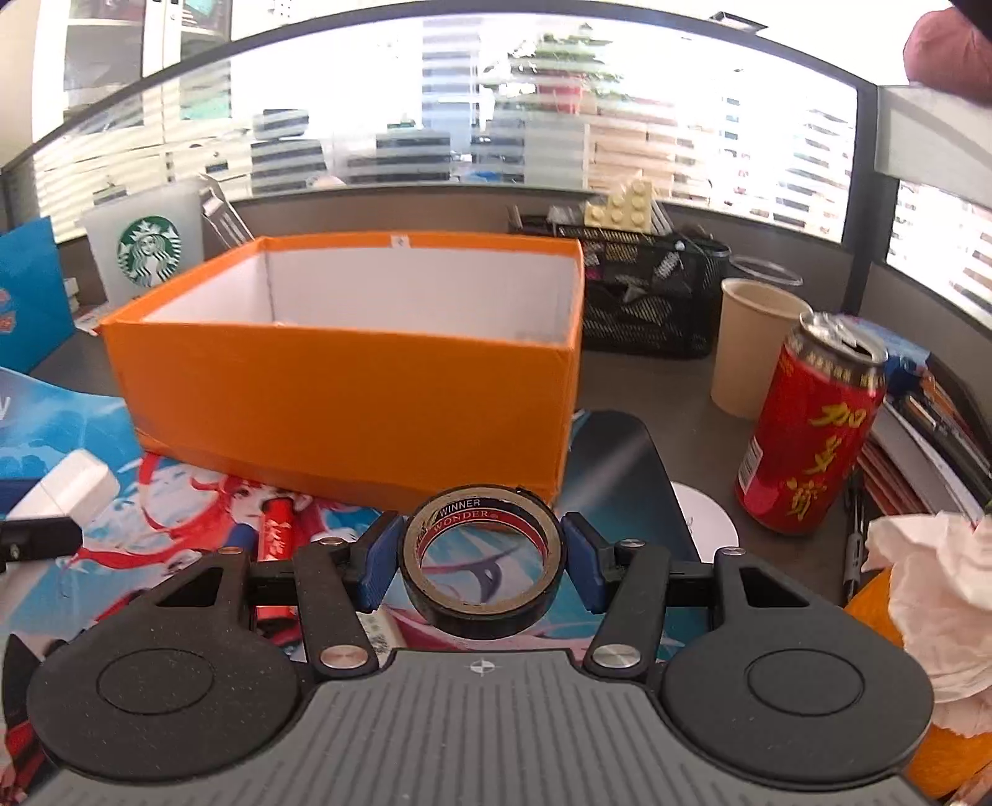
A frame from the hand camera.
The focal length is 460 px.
Q: In a per-half count of items, which half's total, right or left, does the paper cup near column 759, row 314 not add to?
1) right
2) left
A: 2
Q: With only a small cloth at hand, which would be harder to cover completely, the black tape roll or the orange cardboard box near column 384, row 371?
1) the black tape roll
2) the orange cardboard box
A: 2
Q: Pulled directly away from the camera, would the paper cup lead the way ahead of the black tape roll?
1) no
2) yes
A: 2
Q: Turn the picture a full 360 degrees. Is the black tape roll now to the left or right of the paper cup?
1) right
2) left
A: 2
Q: Suppose you set the orange cardboard box near column 384, row 371 and the black tape roll one over the other. Which one could be fully concealed beneath the other, the orange cardboard box near column 384, row 371 or the black tape roll?
1) the black tape roll
2) the orange cardboard box
A: 1
